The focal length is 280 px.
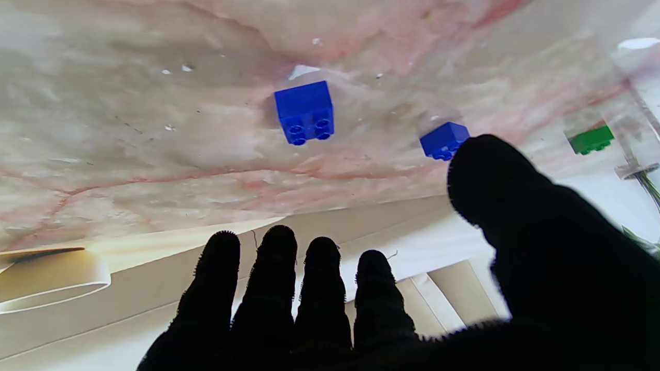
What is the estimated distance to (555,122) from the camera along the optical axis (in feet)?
1.04

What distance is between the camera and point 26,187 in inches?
8.20

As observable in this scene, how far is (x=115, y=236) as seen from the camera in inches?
13.89

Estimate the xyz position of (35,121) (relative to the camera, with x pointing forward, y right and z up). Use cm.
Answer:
(14.8, -16.2, 3.5)

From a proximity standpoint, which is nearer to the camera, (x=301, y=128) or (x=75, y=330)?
(x=301, y=128)

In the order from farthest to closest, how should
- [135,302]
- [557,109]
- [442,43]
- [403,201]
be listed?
1. [403,201]
2. [135,302]
3. [557,109]
4. [442,43]

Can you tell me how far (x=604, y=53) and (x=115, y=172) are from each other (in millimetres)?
376

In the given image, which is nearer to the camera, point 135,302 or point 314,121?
point 314,121

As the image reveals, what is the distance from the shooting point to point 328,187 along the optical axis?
0.36m

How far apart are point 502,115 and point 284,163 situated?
0.685ft

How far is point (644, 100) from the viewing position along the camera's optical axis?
312 mm

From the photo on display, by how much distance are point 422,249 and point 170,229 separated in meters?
0.39

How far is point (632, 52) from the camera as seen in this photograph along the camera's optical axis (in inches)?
8.39

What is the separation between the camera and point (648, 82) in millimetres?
268

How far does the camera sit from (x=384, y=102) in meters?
0.20

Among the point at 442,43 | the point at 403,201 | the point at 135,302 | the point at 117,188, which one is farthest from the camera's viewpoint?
the point at 403,201

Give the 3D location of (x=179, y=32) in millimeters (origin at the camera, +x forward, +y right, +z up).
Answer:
(119, -65, 66)

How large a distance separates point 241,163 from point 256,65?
11.5 cm

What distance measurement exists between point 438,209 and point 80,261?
1.797 ft

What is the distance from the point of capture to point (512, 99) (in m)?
0.24

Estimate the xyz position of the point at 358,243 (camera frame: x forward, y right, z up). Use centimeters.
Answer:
(44.7, 4.4, -9.1)

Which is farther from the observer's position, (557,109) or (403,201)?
(403,201)

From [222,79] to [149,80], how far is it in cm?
3.6
